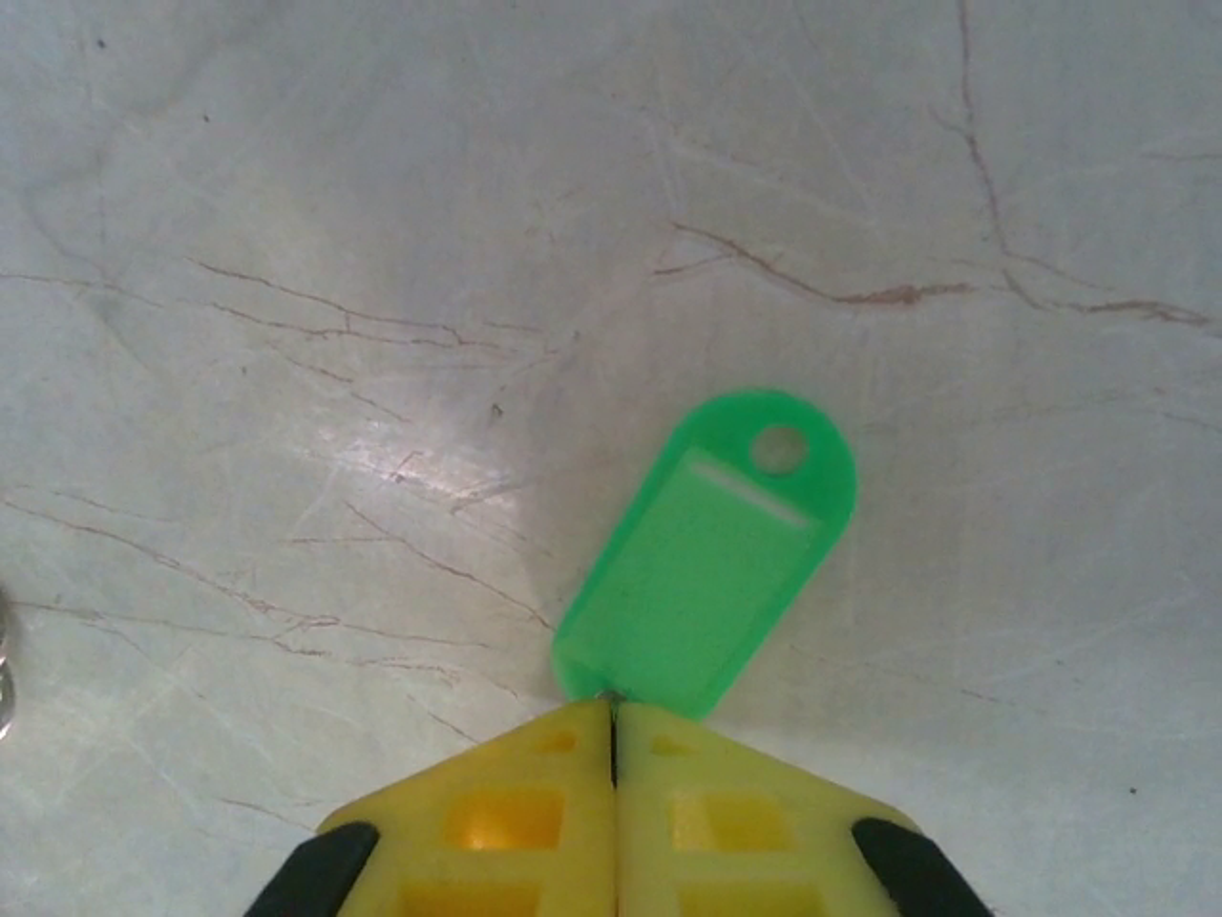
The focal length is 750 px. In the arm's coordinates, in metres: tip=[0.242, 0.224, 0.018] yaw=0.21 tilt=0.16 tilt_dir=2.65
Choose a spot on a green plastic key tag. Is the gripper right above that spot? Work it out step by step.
Green plastic key tag: at (739, 507)
Where the gripper would land: (620, 704)
Offset right in the picture ≈ 0.015 m
Offset up in the picture ≈ 0.031 m
Picture right, in the arm's axes = (cos(yaw), sin(yaw)) = (cos(0.21), sin(0.21)) = (0.978, 0.208)
Picture up, in the arm's axes = (-sin(yaw), cos(yaw)) = (-0.208, 0.978)
Move = offset right × picture right + offset up × picture up = 0.015 × (0.978, 0.208) + 0.031 × (-0.208, 0.978) = (0.008, 0.033) m
Goal = tip + move = (0.242, 0.224) + (0.008, 0.033) = (0.250, 0.257) m
Length of the move = √(0.008² + 0.033²) = 0.034 m
Lined up (within 0.02 m)? 0.034 ≥ 0.02, so no
